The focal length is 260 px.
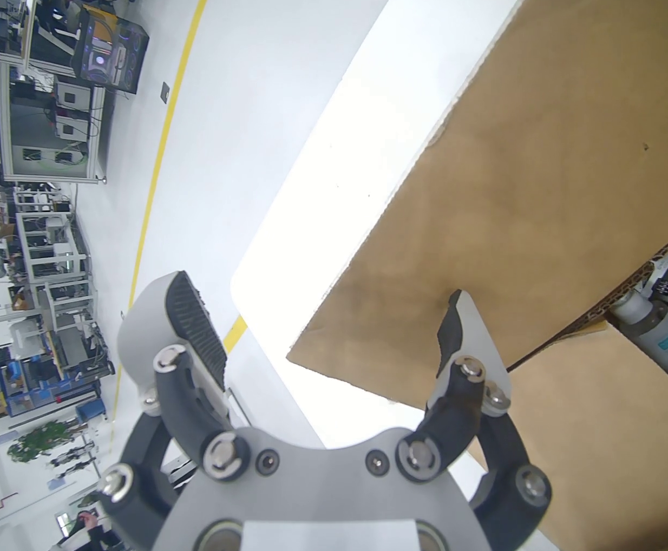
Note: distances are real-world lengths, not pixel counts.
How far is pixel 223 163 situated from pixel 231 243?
0.465 metres

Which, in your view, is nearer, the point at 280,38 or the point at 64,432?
the point at 280,38

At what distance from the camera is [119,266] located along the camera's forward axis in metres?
2.716

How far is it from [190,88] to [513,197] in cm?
208.1

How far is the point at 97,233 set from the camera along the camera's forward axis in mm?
2966

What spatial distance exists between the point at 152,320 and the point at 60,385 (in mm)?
5609

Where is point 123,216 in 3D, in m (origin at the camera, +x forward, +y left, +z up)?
(2.434, 2.107, 0.590)

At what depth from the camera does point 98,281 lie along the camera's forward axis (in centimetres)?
328.4

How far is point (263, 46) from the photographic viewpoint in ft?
3.922

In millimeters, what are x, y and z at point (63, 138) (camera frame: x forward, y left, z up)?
(2113, 2491, 1272)

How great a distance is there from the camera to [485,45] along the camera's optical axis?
10.07 inches

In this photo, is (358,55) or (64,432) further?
(64,432)

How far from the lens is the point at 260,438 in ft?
0.198

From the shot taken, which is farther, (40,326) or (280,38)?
(40,326)

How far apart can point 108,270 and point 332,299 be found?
13.057ft

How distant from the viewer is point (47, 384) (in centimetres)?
335.9

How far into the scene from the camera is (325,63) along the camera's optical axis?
3.409 ft
